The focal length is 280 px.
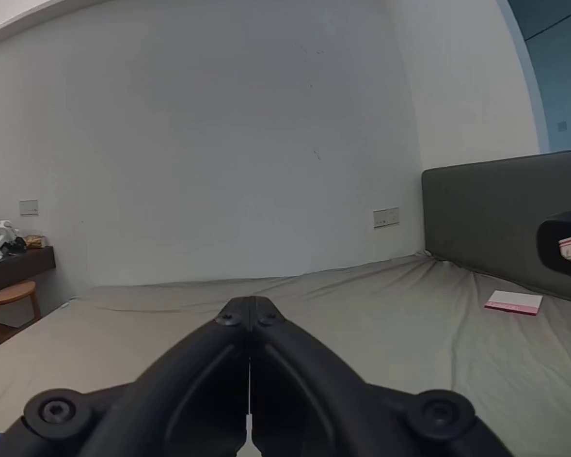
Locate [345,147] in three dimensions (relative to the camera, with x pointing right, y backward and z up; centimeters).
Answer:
(34.2, -147.3, 44.1)

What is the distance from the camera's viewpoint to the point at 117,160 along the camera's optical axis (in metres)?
1.285

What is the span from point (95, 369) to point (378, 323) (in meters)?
0.918

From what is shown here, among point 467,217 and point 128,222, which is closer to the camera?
point 467,217

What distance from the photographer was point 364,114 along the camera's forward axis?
1467 mm

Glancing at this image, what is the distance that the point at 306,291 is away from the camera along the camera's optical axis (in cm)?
127.3

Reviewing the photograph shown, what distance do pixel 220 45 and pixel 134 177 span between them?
2.956 feet

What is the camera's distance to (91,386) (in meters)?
0.560

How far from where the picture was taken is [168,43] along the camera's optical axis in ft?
4.037

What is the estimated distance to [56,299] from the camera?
1.326 m

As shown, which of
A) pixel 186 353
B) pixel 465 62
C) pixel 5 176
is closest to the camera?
pixel 186 353

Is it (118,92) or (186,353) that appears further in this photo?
(118,92)

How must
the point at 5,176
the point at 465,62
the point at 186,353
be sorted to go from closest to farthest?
the point at 186,353
the point at 465,62
the point at 5,176

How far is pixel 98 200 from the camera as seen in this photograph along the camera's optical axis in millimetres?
1298

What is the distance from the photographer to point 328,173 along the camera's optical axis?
1476mm

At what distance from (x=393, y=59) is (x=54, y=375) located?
2241 millimetres

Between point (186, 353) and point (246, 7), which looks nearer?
point (186, 353)

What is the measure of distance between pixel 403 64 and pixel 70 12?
7.623 feet

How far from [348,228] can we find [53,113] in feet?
6.298

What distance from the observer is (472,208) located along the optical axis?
1140mm

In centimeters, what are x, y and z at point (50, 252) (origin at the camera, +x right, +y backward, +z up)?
(-138.9, -125.6, -21.6)

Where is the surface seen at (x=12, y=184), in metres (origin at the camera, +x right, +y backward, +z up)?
(-1.760, -1.169, 0.196)

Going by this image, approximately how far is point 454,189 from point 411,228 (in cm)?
41.6
